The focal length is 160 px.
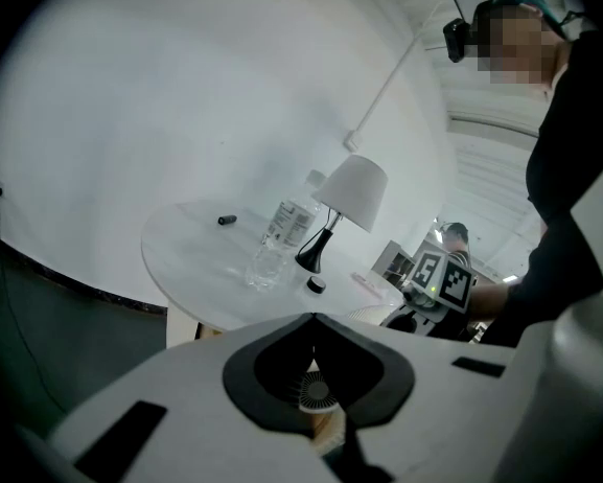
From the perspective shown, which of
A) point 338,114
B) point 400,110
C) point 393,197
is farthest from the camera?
point 393,197

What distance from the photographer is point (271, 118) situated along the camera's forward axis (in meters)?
0.552

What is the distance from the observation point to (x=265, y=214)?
0.750 meters

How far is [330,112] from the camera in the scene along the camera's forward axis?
628mm

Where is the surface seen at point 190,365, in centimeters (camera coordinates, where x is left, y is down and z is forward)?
(4.9, 5.4, 5.1)

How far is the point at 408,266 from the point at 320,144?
1776 mm

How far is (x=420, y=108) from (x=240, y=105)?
133.9 centimetres

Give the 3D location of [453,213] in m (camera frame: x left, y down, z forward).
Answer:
(-3.479, -0.631, 2.690)

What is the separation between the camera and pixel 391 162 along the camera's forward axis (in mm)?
947

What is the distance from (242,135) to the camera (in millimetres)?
543

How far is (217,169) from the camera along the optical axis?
1.855 ft

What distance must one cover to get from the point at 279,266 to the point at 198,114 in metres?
0.641

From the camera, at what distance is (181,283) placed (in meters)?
0.198

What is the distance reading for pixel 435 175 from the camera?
1.333 metres

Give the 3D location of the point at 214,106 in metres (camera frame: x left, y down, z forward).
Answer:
(0.335, -0.504, 0.442)

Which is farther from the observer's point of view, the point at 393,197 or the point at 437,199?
the point at 437,199

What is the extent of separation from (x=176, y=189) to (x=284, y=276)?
560 mm

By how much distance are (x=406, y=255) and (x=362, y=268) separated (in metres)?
0.998

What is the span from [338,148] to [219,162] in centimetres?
57.5

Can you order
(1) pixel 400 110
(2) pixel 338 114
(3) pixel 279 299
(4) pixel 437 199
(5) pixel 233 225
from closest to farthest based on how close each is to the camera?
(3) pixel 279 299 → (5) pixel 233 225 → (2) pixel 338 114 → (1) pixel 400 110 → (4) pixel 437 199

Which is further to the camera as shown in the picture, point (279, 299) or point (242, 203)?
point (242, 203)

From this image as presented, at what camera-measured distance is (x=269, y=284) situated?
0.926ft

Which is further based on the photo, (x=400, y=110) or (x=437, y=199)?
(x=437, y=199)
